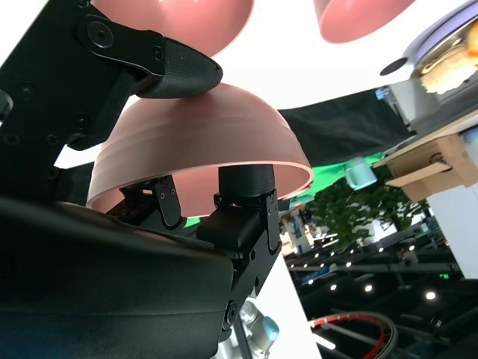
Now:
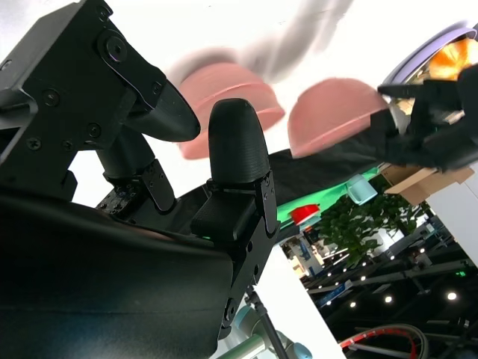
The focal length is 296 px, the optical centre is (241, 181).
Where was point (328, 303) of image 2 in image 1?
[310, 282]
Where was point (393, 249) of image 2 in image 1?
[384, 242]
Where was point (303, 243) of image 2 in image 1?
[297, 221]
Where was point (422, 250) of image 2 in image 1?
[411, 247]
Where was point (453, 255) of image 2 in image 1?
[441, 257]
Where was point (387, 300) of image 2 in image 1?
[367, 288]
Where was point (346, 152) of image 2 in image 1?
[350, 130]
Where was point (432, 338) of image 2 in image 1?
[402, 330]
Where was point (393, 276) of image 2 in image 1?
[378, 267]
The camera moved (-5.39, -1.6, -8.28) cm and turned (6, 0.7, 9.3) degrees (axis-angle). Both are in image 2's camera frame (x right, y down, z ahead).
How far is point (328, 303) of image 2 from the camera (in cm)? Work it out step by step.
In image 1: (310, 282)
Lens distortion: small
Corrected for the turn = (310, 282) rotated by (-6, -0.7, -9.3) degrees = (327, 305)
Disparity in y = 305 - 303 = 2 px, too small to triangulate
Depth by eye ≈ 562.6 cm
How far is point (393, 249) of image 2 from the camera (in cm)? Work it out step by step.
In image 1: (384, 242)
Lens distortion: small
Corrected for the turn = (384, 242) rotated by (-6, -0.7, -9.3) degrees = (393, 250)
Disparity in y = 250 - 249 = 1 px, too small to triangulate
Depth by eye ≈ 540.3 cm
